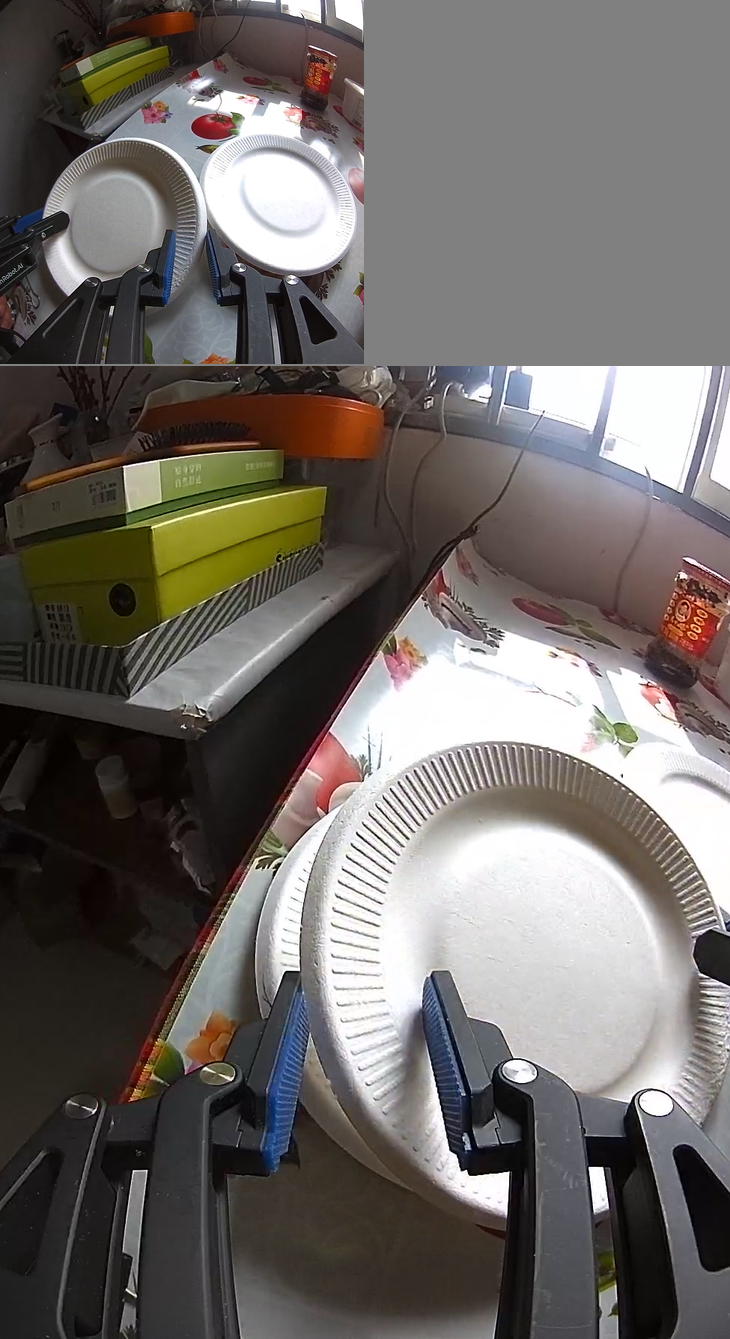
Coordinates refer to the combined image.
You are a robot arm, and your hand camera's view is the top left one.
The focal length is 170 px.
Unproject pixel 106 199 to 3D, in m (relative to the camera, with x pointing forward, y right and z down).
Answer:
(0.162, -0.076, 0.016)

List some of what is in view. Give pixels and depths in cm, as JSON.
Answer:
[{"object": "top plate", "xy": [122, 207], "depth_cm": 15.5}]

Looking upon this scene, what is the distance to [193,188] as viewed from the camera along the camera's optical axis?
134 millimetres

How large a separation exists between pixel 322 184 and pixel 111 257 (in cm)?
23.3

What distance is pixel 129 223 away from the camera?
14.6 cm

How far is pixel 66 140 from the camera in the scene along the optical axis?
31.14 inches

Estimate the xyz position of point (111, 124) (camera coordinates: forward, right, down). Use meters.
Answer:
(0.328, -0.148, -0.123)

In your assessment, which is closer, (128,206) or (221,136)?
(128,206)

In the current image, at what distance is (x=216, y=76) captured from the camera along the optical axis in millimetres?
357

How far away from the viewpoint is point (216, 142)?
221mm

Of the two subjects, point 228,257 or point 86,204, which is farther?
point 86,204

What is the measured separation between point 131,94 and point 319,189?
437 millimetres

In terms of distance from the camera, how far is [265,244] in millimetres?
115

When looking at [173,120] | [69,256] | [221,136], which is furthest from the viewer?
[173,120]

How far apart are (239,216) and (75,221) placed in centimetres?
16.2

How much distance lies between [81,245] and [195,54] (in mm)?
666

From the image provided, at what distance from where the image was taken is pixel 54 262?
12.1cm

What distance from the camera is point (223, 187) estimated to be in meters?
0.159
